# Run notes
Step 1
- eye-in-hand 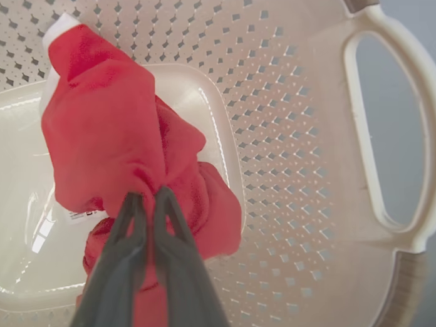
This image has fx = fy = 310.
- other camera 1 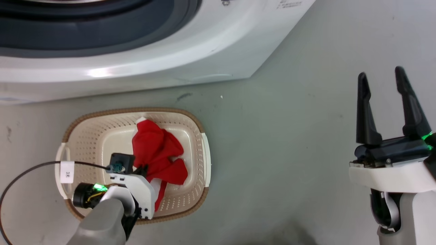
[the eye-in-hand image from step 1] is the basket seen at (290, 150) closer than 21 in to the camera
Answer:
yes
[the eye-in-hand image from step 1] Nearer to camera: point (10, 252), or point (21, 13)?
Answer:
Looks like point (21, 13).
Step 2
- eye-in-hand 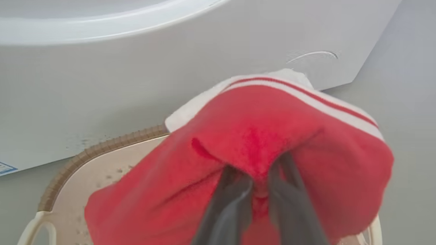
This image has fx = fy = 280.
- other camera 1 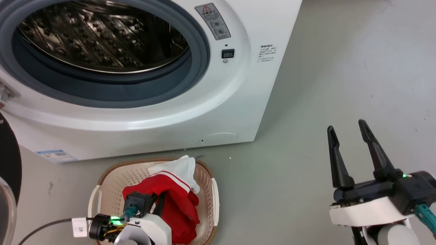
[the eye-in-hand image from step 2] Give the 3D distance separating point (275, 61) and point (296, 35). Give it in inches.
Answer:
approx 1.8 in
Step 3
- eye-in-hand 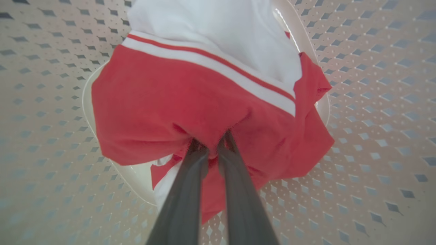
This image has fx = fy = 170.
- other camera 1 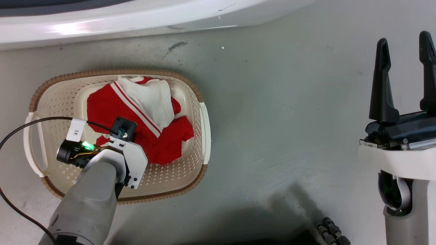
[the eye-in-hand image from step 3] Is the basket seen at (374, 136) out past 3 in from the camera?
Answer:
yes
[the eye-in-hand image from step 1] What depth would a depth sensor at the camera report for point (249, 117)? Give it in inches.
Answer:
The camera is 10.6 in from point (249, 117).
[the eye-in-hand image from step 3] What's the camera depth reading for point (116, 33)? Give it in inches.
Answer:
About 5.8 in from the camera.
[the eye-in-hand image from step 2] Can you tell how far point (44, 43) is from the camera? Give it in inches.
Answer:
Estimated at 10.4 in.
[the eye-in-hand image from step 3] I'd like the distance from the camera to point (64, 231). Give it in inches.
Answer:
Close to 4.9 in.
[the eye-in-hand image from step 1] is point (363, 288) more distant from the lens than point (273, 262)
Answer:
no
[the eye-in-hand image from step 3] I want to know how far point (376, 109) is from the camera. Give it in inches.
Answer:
Around 5.4 in.
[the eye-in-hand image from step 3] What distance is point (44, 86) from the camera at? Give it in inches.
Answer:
Roughly 5.3 in.
